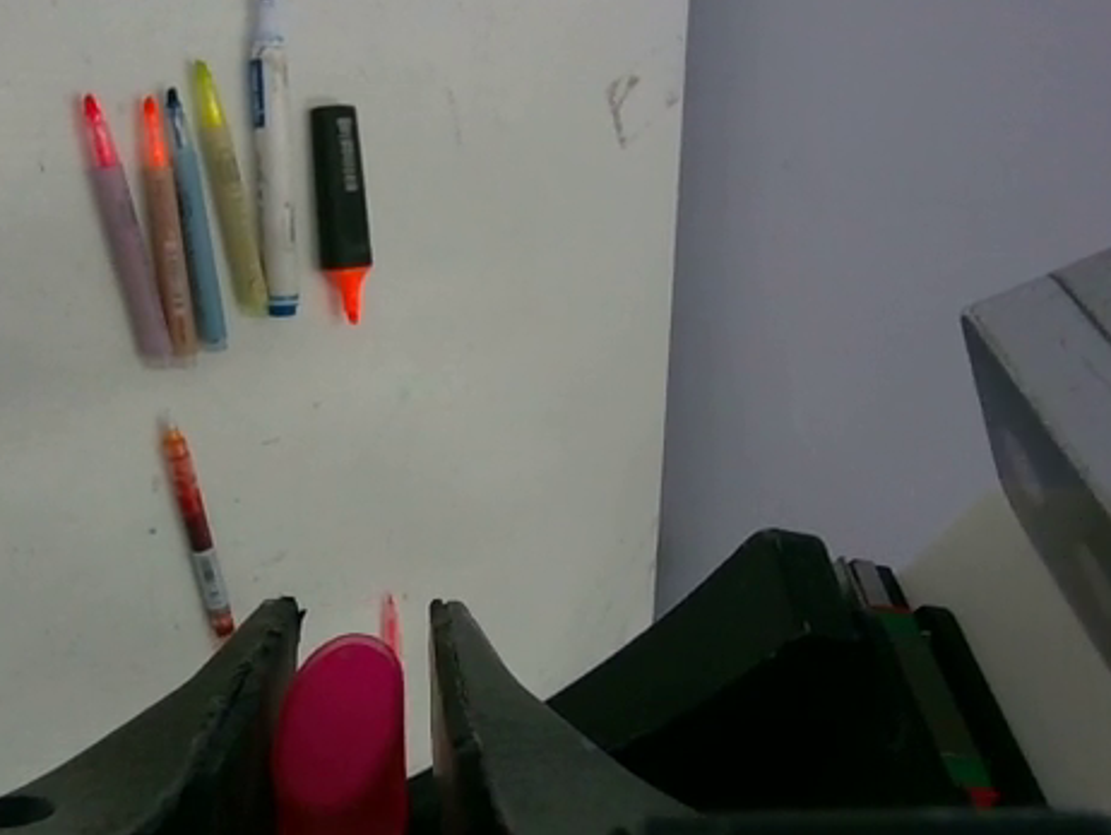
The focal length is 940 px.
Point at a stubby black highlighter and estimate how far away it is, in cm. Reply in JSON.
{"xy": [335, 126], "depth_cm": 42.2}
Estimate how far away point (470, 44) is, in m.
0.496
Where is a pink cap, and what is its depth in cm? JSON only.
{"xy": [342, 768], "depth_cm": 12.1}
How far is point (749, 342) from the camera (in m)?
0.740
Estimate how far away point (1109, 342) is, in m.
0.093
